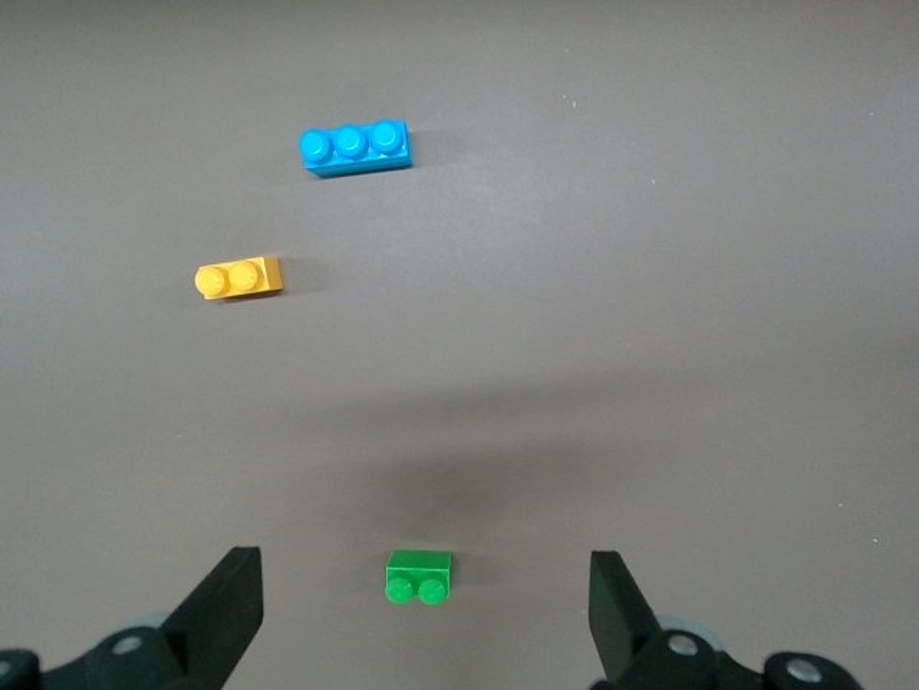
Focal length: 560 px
To point right at the yellow block, I need to shift 18 cm left and 10 cm up.
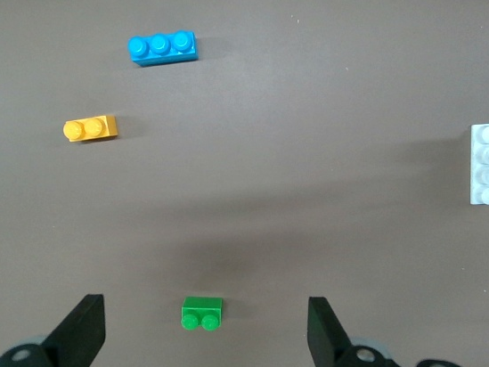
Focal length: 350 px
To point right at the green two-stud brick seen at (200, 311), I need to shift 4 cm left and 19 cm down.
